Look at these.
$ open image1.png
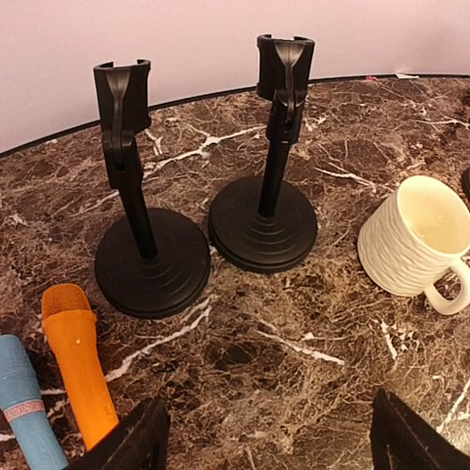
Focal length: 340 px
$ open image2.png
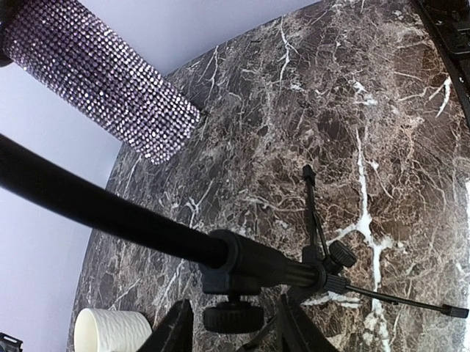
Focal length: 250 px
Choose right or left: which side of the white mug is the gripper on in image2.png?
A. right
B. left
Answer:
A.
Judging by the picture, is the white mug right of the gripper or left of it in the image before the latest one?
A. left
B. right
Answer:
B.
